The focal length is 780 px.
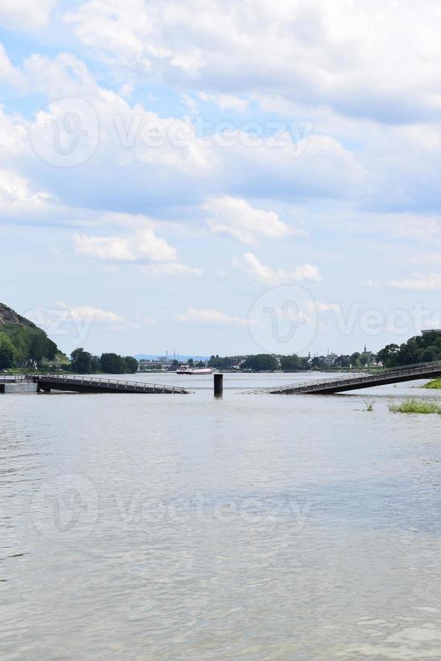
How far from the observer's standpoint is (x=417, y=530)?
962 inches

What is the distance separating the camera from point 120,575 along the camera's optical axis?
1931 centimetres

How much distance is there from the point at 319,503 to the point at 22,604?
49.8 ft

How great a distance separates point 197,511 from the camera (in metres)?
27.8

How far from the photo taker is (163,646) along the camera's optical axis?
14.7m

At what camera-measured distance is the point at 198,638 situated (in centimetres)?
1505

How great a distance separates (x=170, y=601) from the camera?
56.8 feet

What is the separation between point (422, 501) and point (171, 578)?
46.6 feet

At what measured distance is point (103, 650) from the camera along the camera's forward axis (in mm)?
14422

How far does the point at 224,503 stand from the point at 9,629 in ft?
49.3

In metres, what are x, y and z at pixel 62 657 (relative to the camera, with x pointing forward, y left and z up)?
(14.00, 2.85, -5.89)

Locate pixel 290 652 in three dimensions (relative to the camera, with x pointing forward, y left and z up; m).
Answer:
(14.31, -1.28, -5.92)

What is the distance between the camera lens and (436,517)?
1054 inches

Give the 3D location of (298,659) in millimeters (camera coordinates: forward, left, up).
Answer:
(13988, -1405, -5910)

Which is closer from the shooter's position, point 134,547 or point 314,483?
point 134,547

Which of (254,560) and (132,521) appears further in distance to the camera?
(132,521)

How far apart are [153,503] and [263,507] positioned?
4192mm

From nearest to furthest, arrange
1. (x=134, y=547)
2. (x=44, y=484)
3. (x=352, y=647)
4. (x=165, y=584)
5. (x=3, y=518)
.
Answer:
1. (x=352, y=647)
2. (x=165, y=584)
3. (x=134, y=547)
4. (x=3, y=518)
5. (x=44, y=484)

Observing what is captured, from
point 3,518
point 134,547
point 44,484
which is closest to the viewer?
point 134,547

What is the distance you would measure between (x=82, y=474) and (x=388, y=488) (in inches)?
594

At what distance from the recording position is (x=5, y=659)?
1390 cm

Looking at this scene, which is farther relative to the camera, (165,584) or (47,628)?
(165,584)

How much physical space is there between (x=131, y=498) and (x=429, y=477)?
14581 mm
